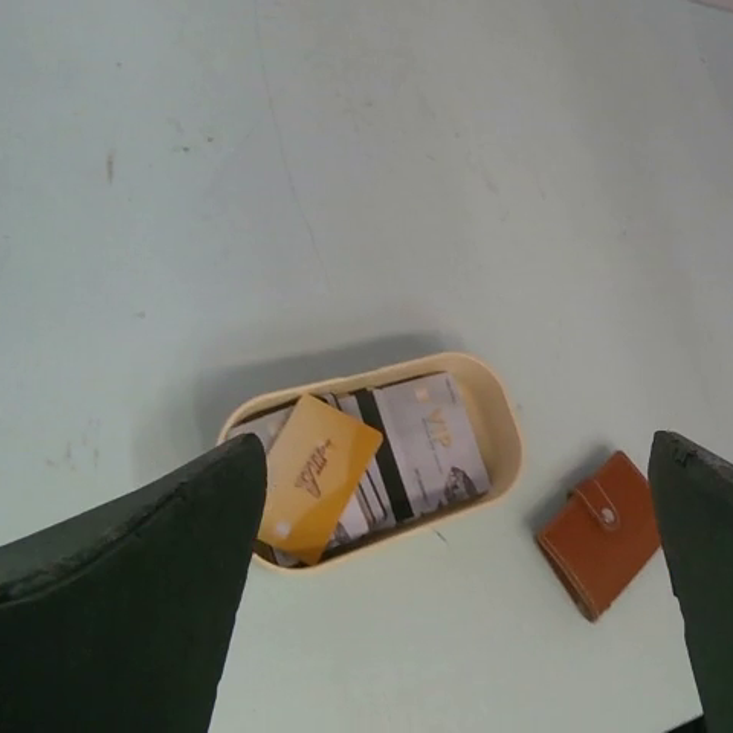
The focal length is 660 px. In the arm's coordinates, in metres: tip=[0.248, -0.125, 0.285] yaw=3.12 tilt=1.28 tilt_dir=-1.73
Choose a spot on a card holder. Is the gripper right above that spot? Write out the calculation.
Card holder: at (596, 541)
Going straight down, the gripper lands at: (254, 554)
Error right in the image: about 0.230 m
Error up in the image: about 0.016 m
Image right, in the arm's axes = (cos(yaw), sin(yaw)) = (cos(3.12), sin(3.12)) = (-1.000, 0.022)
Image up, in the arm's axes = (-sin(yaw), cos(yaw)) = (-0.022, -1.000)
Move = error right * image right + error up * image up = 0.230 * (-1.000, 0.022) + 0.016 * (-0.022, -1.000) = (-0.230, -0.011) m
Goal = tip + move = (0.248, -0.125) + (-0.230, -0.011) = (0.018, -0.136) m
Length of the move = sqrt((-0.230)^2 + (-0.011)^2) = 0.230 m
Lined up (within 0.02 m)? 0.230 >= 0.02, so no
